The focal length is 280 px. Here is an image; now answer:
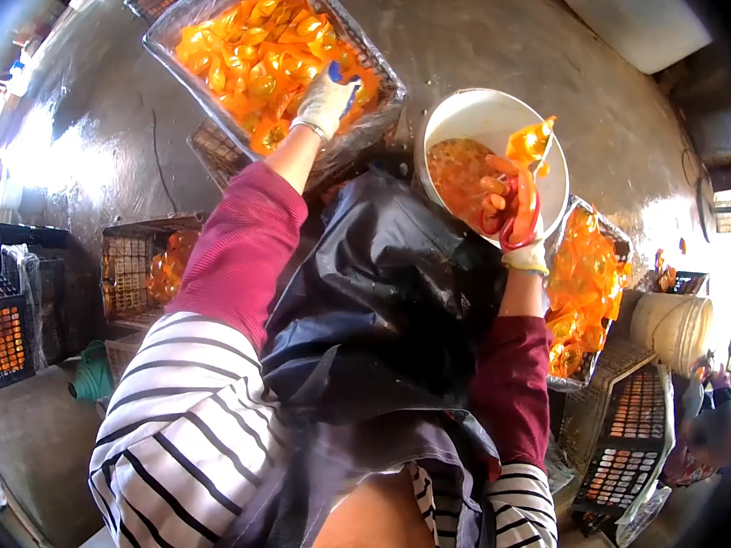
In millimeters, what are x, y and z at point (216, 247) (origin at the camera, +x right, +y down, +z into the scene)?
(-127, -22, 217)

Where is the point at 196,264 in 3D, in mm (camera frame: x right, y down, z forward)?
(-139, -7, 202)

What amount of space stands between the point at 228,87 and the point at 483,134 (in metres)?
0.565

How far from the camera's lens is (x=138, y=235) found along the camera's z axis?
2.443 ft

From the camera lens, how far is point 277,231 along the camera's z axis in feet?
0.906

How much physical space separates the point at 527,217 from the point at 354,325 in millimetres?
272

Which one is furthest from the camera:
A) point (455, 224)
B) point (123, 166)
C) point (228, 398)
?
point (123, 166)

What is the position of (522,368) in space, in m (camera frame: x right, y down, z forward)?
(0.191, 0.115, 0.289)

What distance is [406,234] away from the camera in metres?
0.368

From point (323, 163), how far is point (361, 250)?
0.211 metres

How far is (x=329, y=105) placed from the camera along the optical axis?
0.330m

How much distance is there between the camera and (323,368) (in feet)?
0.669

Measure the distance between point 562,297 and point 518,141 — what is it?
429 millimetres

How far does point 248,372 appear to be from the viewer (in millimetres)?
178

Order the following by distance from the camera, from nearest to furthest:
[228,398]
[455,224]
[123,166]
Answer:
[228,398], [455,224], [123,166]

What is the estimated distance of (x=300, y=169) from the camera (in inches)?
12.29

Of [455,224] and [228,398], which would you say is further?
[455,224]

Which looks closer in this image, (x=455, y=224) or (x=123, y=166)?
(x=455, y=224)

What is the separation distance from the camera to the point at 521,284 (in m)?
0.326

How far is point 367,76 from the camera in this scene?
18.29 inches

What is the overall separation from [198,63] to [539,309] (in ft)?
2.259

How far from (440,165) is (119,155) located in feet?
4.118
